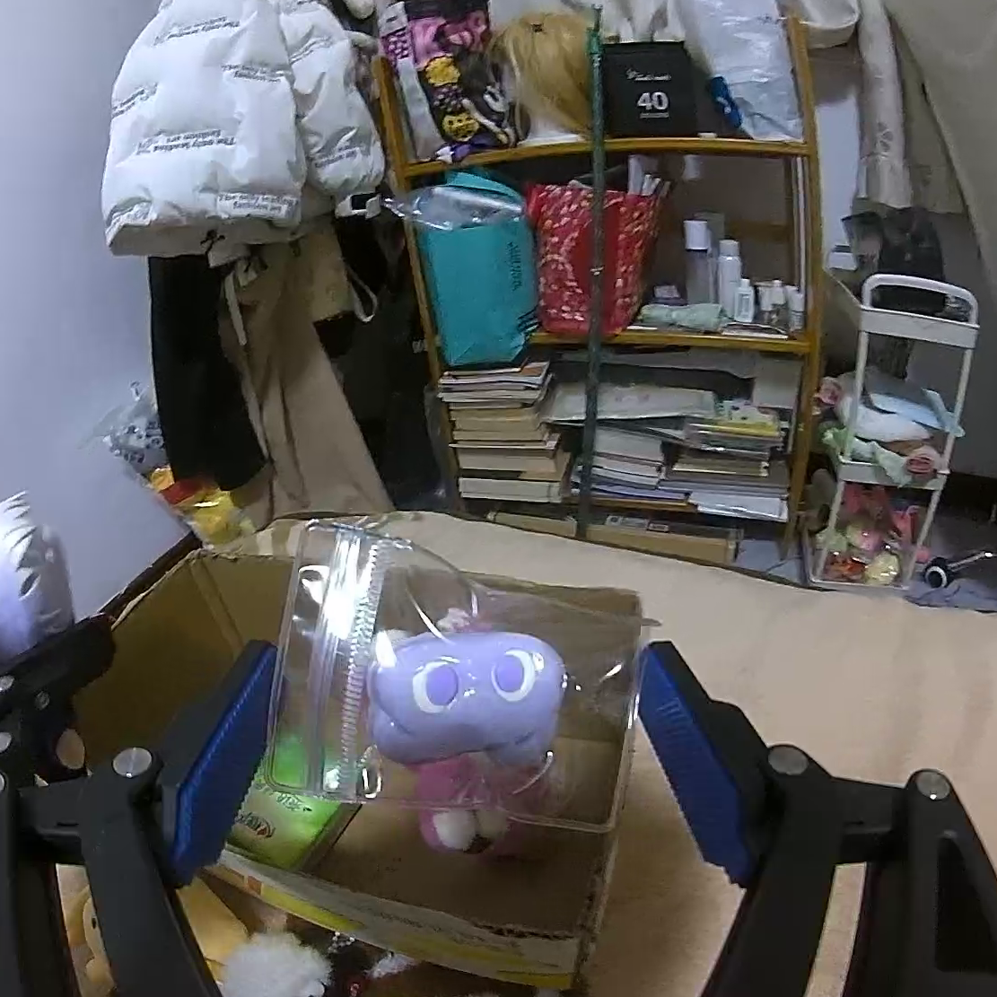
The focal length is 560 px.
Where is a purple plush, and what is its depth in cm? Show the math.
Location: (470, 690)
Edge pixels: (369, 697), (561, 699)
Apparent size = sqrt((561 - 369)^2 + (699 - 697)^2) = 192 px
Actual size ≈ 4.0 cm
Depth = focal length * actual size / apparent size = 560 * 4.0 / 192 = 11.7 cm
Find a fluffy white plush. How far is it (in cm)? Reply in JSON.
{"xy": [6, 581], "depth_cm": 11.9}
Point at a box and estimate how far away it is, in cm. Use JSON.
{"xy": [191, 625], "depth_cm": 29.0}
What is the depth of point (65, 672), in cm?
12.3
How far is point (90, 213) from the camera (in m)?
0.842
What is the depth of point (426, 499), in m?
1.205
